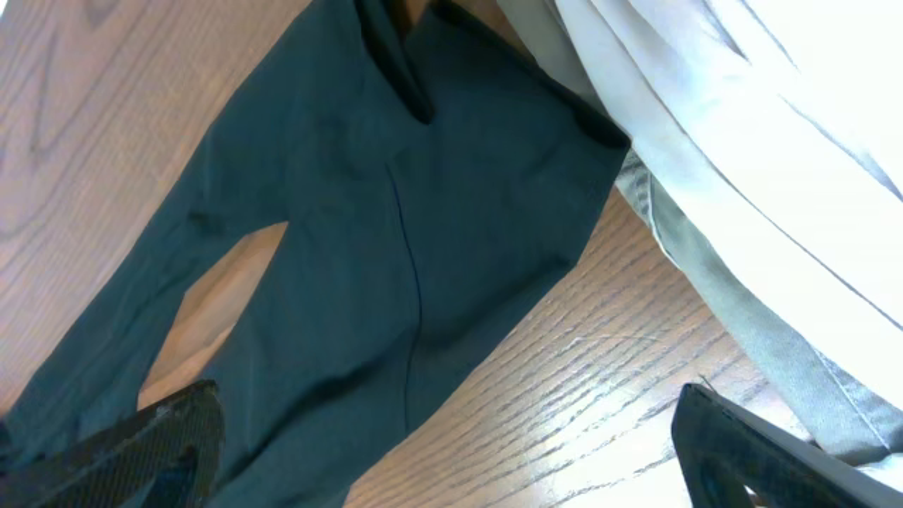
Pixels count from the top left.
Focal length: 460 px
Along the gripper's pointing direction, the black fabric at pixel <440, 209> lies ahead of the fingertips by 13.9 cm.
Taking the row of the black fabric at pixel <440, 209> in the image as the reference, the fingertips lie below it.
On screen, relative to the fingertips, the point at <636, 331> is higher.
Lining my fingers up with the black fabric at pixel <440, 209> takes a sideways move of 0.4 cm to the left.
